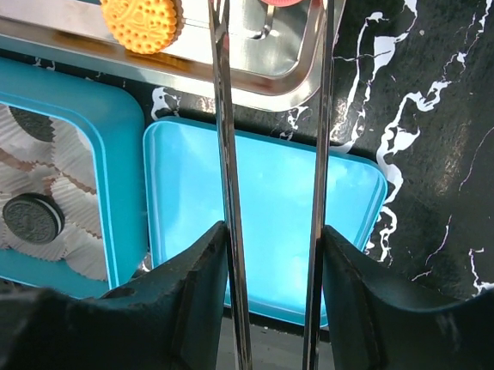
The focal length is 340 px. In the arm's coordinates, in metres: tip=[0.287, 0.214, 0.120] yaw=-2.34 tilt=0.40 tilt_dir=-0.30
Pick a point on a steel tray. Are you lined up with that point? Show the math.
Steel tray: pixel (54, 21)
Going straight down, the gripper lands at: (303, 143)
Offset right in the image ≈ -0.174 m
Offset up in the image ≈ 0.079 m
Image right, in the arm's axes = (cos(yaw), sin(yaw)) = (cos(-2.34), sin(-2.34)) = (-0.696, -0.718)
Image up, in the arm's axes = (-sin(yaw), cos(yaw)) = (0.718, -0.696)
Move = offset right * image right + offset up * image up = -0.174 * (-0.696, -0.718) + 0.079 * (0.718, -0.696) = (0.178, 0.070) m
Goal = tip + move = (0.287, 0.214) + (0.178, 0.070) = (0.465, 0.284) m
Length of the move = sqrt(0.178^2 + 0.070^2) = 0.191 m
Lined up (within 0.02 m)? 0.191 >= 0.02, so no
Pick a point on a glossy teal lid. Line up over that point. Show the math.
Glossy teal lid: pixel (276, 167)
Going straight down, the gripper lands at: (303, 143)
Offset right in the image ≈ -0.022 m
Offset up in the image ≈ -0.024 m
Image right, in the arm's axes = (cos(yaw), sin(yaw)) = (cos(-2.34), sin(-2.34)) = (-0.696, -0.718)
Image up, in the arm's axes = (-sin(yaw), cos(yaw)) = (0.718, -0.696)
Move = offset right * image right + offset up * image up = -0.022 * (-0.696, -0.718) + (-0.024) * (0.718, -0.696) = (-0.002, 0.033) m
Goal = tip + move = (0.287, 0.214) + (-0.002, 0.033) = (0.285, 0.247) m
Length of the move = sqrt((-0.002)^2 + 0.033^2) = 0.033 m
Lined up already (within 0.02 m)? 0.033 >= 0.02, so no
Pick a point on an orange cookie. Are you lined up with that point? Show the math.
Orange cookie: pixel (138, 10)
Going straight down, the gripper lands at: (303, 143)
Offset right in the image ≈ -0.103 m
Offset up in the image ≈ 0.086 m
Image right, in the arm's axes = (cos(yaw), sin(yaw)) = (cos(-2.34), sin(-2.34)) = (-0.696, -0.718)
Image up, in the arm's axes = (-sin(yaw), cos(yaw)) = (0.718, -0.696)
Move = offset right * image right + offset up * image up = -0.103 * (-0.696, -0.718) + 0.086 * (0.718, -0.696) = (0.133, 0.014) m
Goal = tip + move = (0.287, 0.214) + (0.133, 0.014) = (0.420, 0.228) m
Length of the move = sqrt(0.133^2 + 0.014^2) = 0.134 m
Lined up (within 0.02 m)? 0.134 >= 0.02, so no
